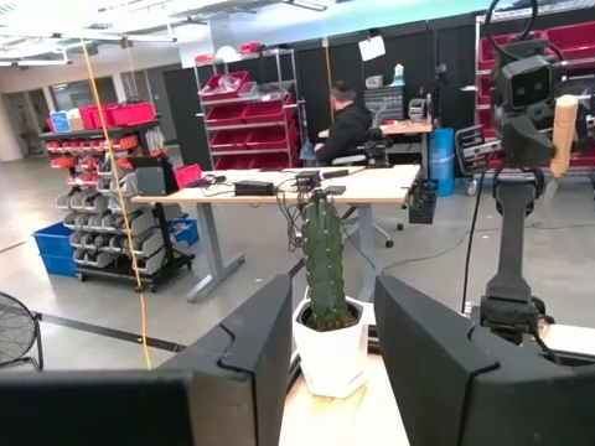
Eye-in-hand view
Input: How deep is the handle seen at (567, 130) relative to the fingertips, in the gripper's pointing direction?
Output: It's 11.4 inches.
